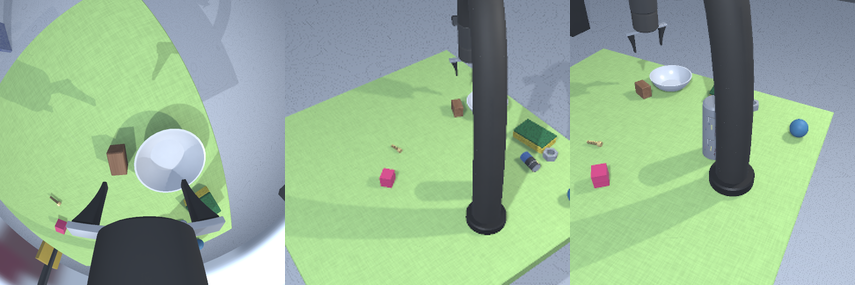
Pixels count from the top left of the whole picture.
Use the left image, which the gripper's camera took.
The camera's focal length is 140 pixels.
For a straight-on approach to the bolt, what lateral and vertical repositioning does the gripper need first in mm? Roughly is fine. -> left 213 mm, then down 158 mm
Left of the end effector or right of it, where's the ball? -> right
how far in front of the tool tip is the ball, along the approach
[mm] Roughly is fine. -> 70 mm
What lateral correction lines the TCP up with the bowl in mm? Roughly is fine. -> right 47 mm
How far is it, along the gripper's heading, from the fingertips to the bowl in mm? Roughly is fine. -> 108 mm
